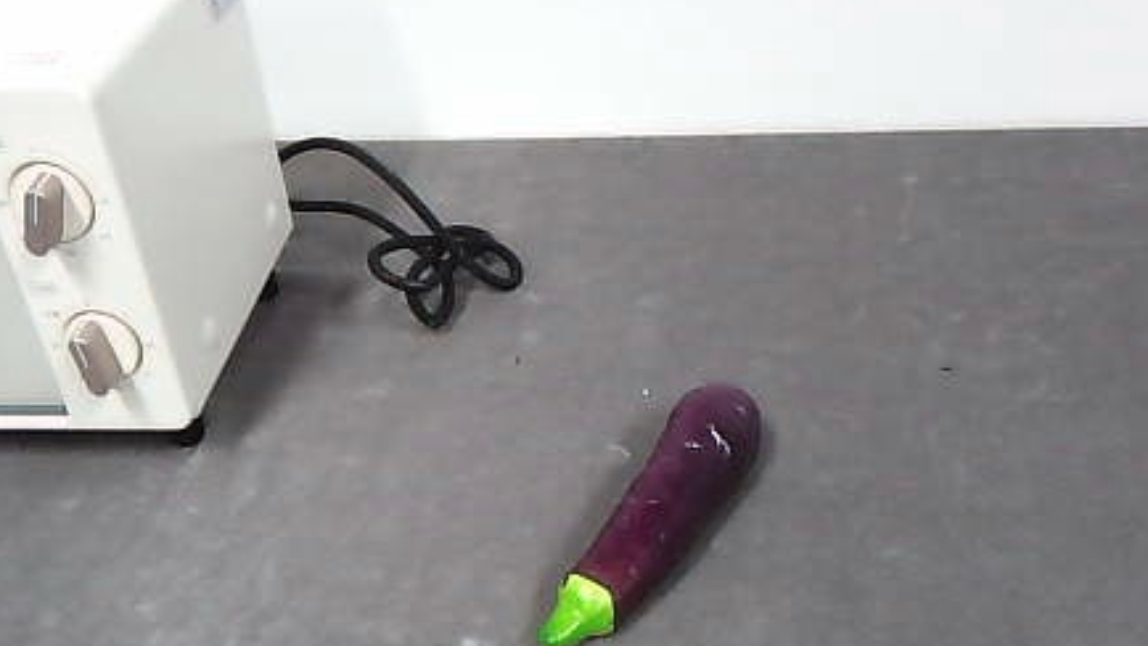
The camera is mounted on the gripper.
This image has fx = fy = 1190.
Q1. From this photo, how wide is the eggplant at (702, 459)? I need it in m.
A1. about 0.035 metres

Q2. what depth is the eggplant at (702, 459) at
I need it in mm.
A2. about 521 millimetres

